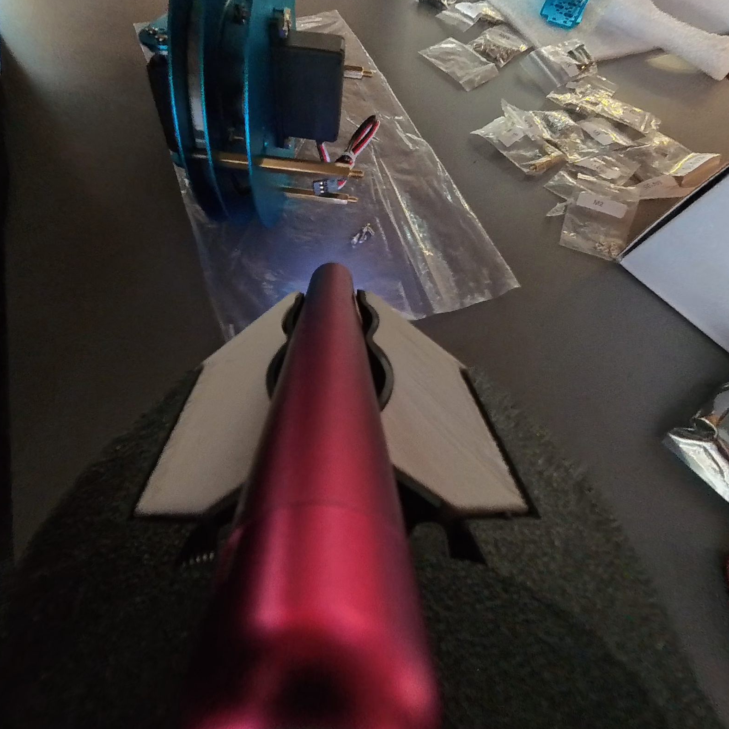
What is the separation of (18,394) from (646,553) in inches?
11.88

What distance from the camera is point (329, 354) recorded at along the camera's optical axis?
79mm

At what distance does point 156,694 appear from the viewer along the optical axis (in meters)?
0.043

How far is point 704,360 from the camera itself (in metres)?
0.226

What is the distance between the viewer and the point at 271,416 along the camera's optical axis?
2.58 inches

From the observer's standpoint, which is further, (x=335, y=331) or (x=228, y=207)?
(x=228, y=207)

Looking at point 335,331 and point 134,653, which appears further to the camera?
point 335,331

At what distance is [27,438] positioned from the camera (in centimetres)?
16.4

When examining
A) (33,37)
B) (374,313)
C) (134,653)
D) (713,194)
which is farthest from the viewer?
(33,37)

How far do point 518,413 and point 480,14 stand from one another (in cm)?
40.1

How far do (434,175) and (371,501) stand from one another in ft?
0.840

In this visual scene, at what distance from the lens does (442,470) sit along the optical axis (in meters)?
0.073

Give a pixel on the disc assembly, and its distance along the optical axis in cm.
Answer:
[227, 82], 13.8 cm

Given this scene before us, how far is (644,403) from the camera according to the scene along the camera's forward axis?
212 millimetres

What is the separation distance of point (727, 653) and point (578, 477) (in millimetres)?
177

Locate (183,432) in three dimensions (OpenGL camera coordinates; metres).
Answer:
(-0.038, -0.014, -0.076)

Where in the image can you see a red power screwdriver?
(313, 489)

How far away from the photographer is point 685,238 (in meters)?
0.207

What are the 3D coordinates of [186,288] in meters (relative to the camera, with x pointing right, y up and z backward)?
(-0.101, 0.043, -0.200)

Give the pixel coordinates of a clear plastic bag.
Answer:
(395, 225)
